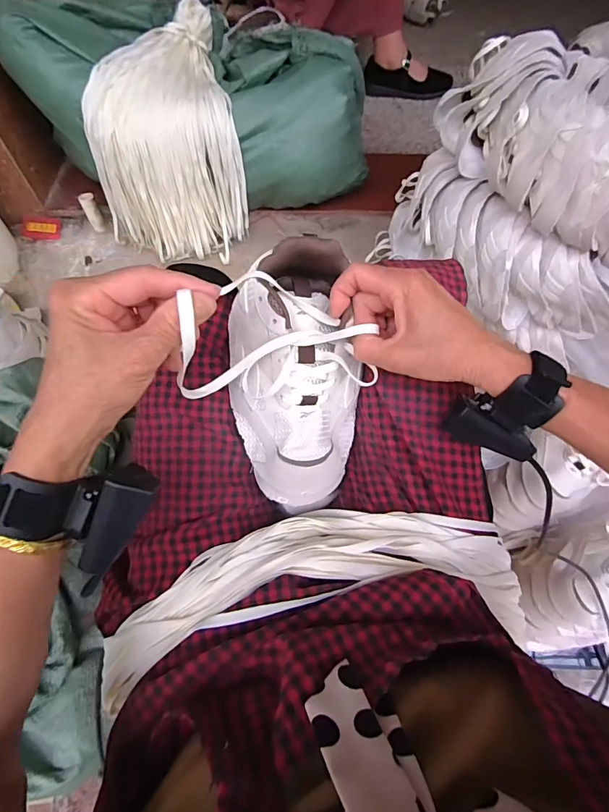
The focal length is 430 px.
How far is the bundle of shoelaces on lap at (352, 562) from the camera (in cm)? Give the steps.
Opposite edges: (104, 646), (513, 569)
Physical size: about 34.7 cm
Apparent size = sqrt((513 - 104)^2 + (646 - 569)^2) = 416 px
Depth = focal length * physical size / apparent size = 430 * 34.7 / 416 = 35.9 cm
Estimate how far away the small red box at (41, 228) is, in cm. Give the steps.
Opposite edges: (21, 228), (61, 228)
Physical size: about 9.2 cm
Apparent size = 61 - 21 = 40 px
Depth = focal length * physical size / apparent size = 430 * 9.2 / 40 = 98.9 cm
